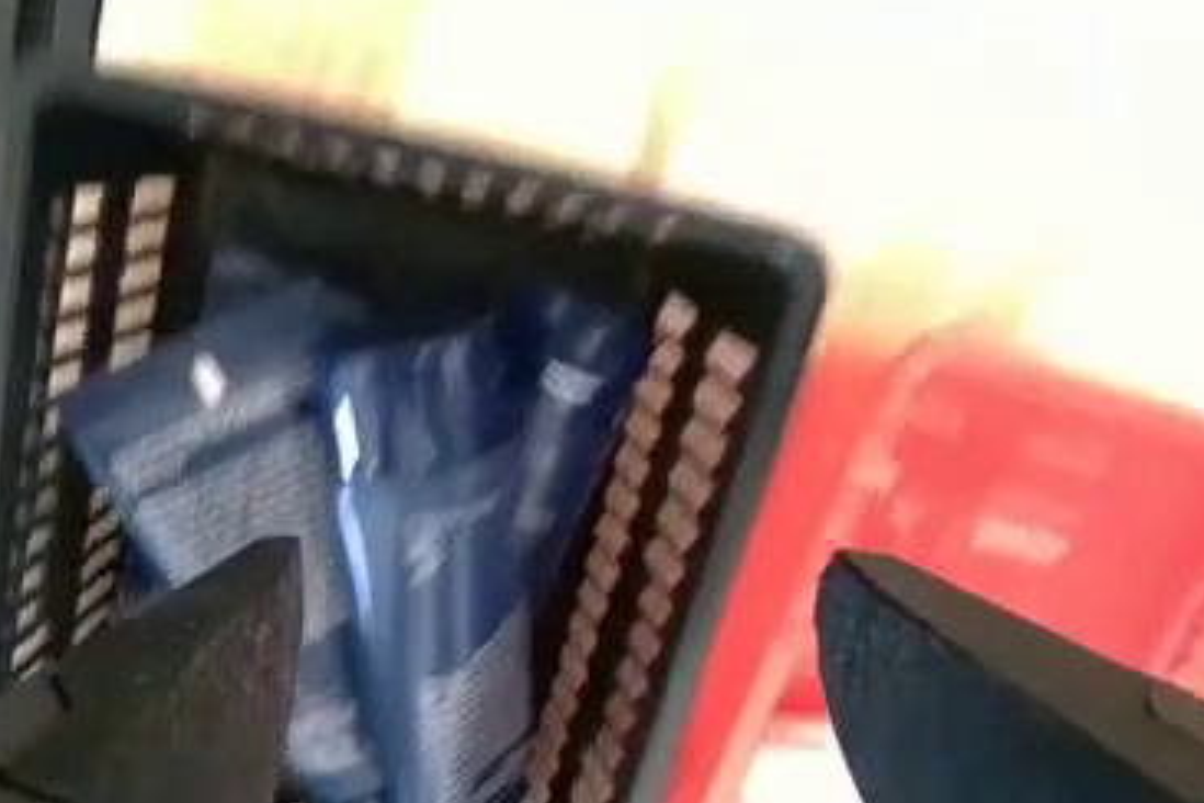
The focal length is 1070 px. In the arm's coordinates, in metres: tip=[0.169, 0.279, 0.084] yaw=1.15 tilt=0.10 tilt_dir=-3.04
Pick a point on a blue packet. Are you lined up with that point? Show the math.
Blue packet: at (426, 396)
Spot straight below the gripper: (544, 402)
Offset right in the image: about -0.019 m
Offset up in the image: about 0.005 m
Image right, in the arm's axes = (cos(yaw), sin(yaw)) = (cos(1.15), sin(1.15)) = (0.408, 0.913)
Image up, in the arm's axes = (-sin(yaw), cos(yaw)) = (-0.913, 0.408)
Move = offset right * image right + offset up * image up = -0.019 * (0.408, 0.913) + 0.005 * (-0.913, 0.408) = (-0.012, -0.015) m
New position = tip + move = (0.169, 0.279) + (-0.012, -0.015) = (0.157, 0.264) m
Length of the move = sqrt((-0.012)^2 + (-0.015)^2) = 0.019 m
Lined up (within 0.02 m)? 0.019 < 0.02, so yes
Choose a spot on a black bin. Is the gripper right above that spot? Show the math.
Black bin: at (152, 166)
Spot straight below the gripper: (544, 402)
Offset right in the image: about -0.063 m
Offset up in the image: about 0.038 m
Image right, in the arm's axes = (cos(yaw), sin(yaw)) = (cos(1.15), sin(1.15)) = (0.408, 0.913)
Image up, in the arm's axes = (-sin(yaw), cos(yaw)) = (-0.913, 0.408)
Move = offset right * image right + offset up * image up = -0.063 * (0.408, 0.913) + 0.038 * (-0.913, 0.408) = (-0.060, -0.042) m
New position = tip + move = (0.169, 0.279) + (-0.060, -0.042) = (0.109, 0.237) m
Length of the move = sqrt((-0.060)^2 + (-0.042)^2) = 0.073 m
Lined up (within 0.02 m)? 0.073 >= 0.02, so no
